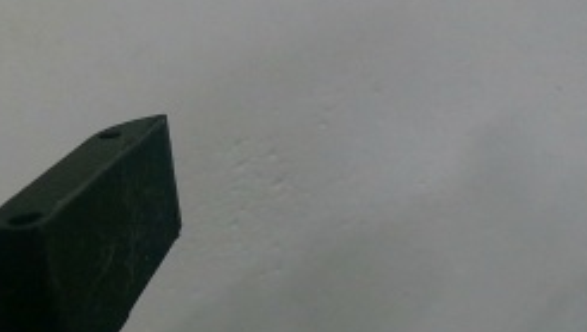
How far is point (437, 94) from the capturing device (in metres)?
0.15

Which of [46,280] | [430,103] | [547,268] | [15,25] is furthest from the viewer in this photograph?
[15,25]

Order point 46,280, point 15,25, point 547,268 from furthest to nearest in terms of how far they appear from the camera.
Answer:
1. point 15,25
2. point 547,268
3. point 46,280

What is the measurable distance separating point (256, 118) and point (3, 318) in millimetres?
95

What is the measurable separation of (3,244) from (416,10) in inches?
5.44

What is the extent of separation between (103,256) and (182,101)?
0.285 ft

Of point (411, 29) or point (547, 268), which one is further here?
point (411, 29)

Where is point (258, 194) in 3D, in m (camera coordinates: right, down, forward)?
(-0.009, 0.008, 0.148)

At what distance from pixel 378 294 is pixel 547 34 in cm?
10.1

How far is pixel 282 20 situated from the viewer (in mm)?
171

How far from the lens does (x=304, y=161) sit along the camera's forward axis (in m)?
0.15

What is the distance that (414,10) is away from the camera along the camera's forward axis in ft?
0.55

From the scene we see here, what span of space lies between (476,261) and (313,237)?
0.04 meters

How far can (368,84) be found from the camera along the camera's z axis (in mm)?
158

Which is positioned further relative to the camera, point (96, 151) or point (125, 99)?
point (125, 99)

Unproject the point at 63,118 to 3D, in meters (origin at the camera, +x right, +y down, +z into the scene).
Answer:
(-0.067, -0.014, 0.164)

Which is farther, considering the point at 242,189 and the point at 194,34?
the point at 194,34

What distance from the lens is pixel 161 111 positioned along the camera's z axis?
161 millimetres

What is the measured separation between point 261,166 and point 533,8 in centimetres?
10.4

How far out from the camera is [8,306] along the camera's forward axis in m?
0.07

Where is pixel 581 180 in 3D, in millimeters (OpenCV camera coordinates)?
(83, 4, 139)

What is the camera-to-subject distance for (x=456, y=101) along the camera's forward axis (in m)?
0.15

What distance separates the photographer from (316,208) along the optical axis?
145 mm
